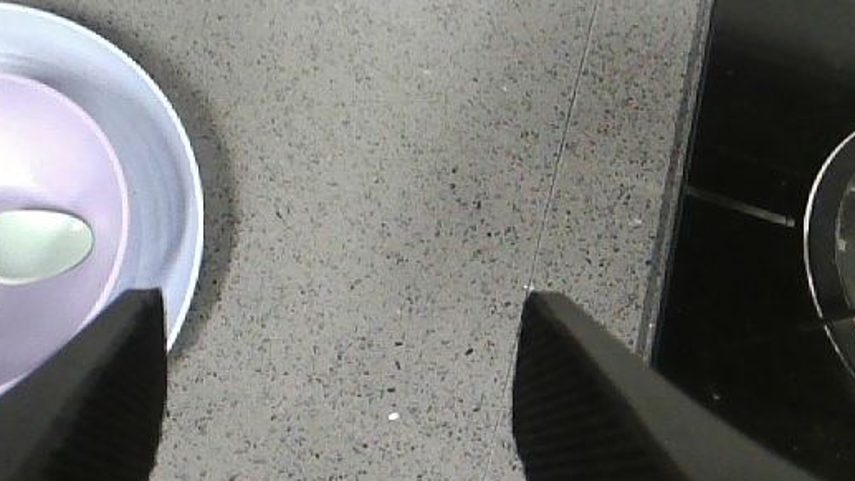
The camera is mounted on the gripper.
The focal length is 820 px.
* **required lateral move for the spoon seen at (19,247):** left
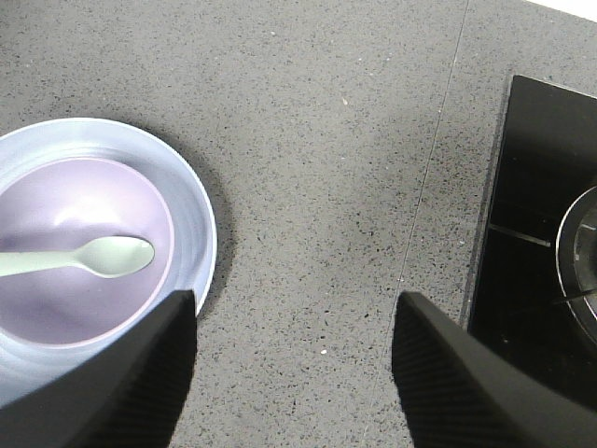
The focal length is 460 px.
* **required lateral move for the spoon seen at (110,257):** left
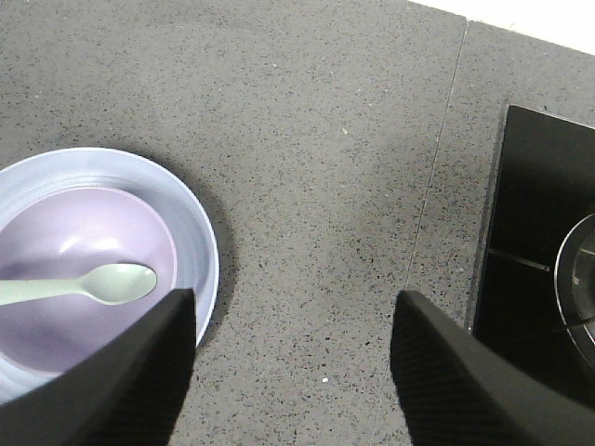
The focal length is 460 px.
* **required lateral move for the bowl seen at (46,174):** left
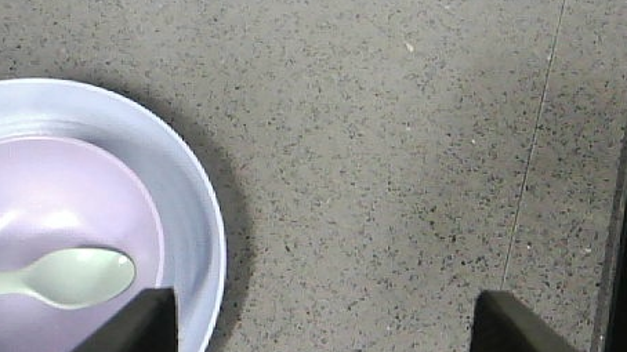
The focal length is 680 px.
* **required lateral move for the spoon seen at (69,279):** left
